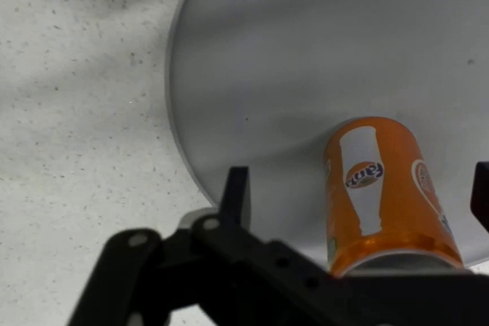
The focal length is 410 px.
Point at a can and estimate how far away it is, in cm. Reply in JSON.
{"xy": [385, 190], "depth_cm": 18.7}
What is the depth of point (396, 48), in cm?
22.6
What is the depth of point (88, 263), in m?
0.328
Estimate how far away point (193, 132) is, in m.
0.252
